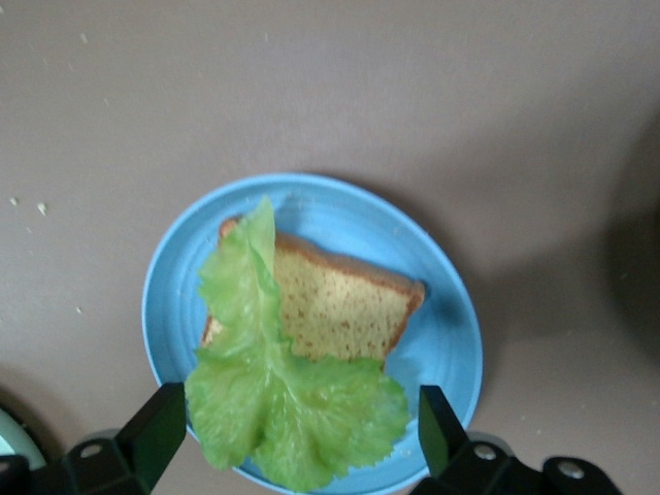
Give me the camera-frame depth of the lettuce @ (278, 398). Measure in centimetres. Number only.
20.8
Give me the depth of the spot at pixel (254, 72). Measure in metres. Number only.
0.211
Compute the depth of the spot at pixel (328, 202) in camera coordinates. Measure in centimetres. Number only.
20.4
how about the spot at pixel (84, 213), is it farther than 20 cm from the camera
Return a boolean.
True
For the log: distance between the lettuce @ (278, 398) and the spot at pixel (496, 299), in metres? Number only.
0.125
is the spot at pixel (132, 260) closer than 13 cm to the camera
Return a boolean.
False
